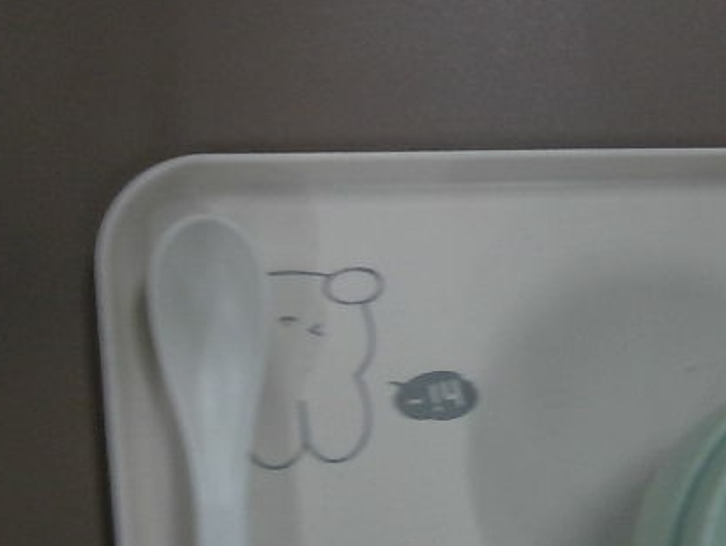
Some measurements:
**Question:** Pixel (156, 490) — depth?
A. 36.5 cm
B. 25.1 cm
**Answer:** B. 25.1 cm

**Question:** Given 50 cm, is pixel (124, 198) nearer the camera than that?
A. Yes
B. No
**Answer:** A. Yes

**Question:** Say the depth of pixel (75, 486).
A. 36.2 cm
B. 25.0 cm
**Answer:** B. 25.0 cm

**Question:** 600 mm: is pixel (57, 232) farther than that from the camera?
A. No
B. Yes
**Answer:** A. No

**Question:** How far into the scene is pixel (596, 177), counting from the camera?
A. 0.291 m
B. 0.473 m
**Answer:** A. 0.291 m

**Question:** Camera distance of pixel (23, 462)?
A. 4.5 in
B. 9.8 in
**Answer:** B. 9.8 in

